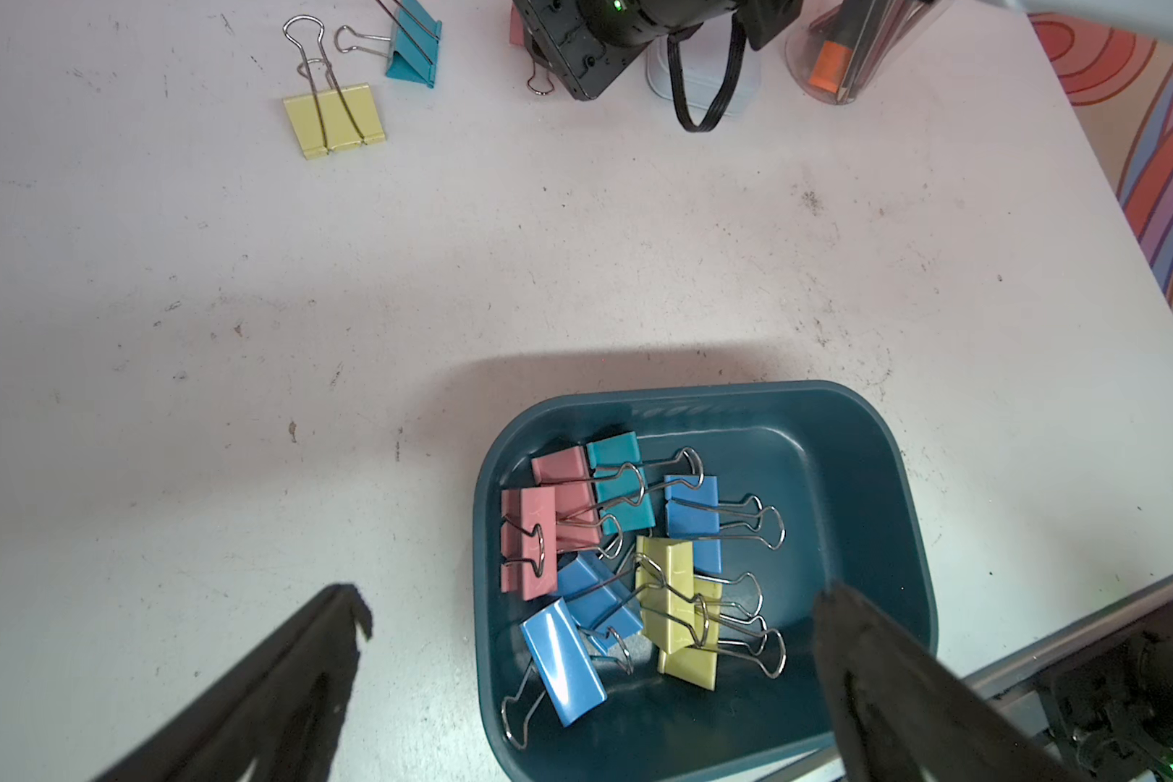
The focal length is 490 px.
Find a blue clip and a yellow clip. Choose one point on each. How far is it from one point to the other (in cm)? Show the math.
Blue clip: at (689, 524), depth ≈ 28.6 cm
Yellow clip: at (670, 614), depth ≈ 25.9 cm
Offset in the image plane ≈ 3.9 cm
Depth offset = 28.6 - 25.9 = 2.7 cm
Straight-line distance = √(offset in the image plane² + depth offset²) = √(3.9² + 2.7²) = 4.7 cm
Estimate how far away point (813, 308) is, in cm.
37.3
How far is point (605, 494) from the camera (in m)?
0.276
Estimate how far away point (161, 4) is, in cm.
31.2
